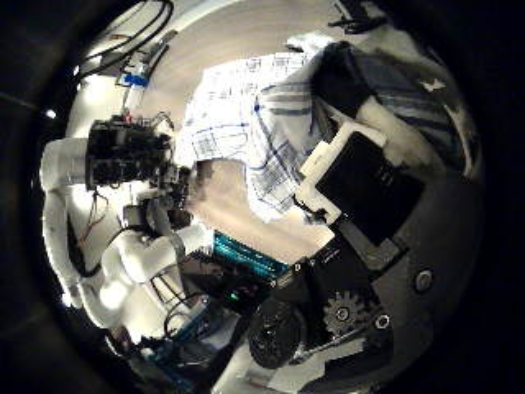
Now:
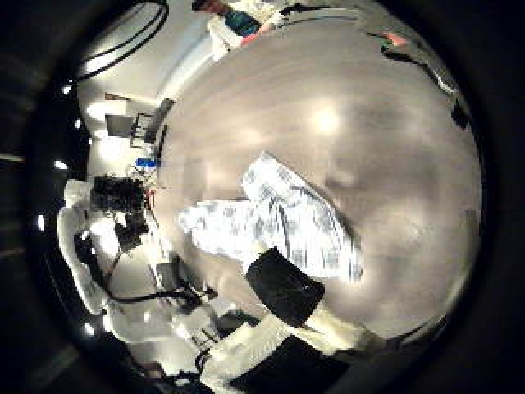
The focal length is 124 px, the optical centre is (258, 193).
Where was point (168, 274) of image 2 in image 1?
[134, 217]
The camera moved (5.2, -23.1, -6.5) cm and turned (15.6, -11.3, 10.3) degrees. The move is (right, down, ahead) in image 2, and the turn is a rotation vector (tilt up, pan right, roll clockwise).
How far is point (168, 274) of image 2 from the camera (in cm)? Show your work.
In image 1: (134, 217)
Lens distortion: too large to triangulate
Depth ≈ 121.1 cm
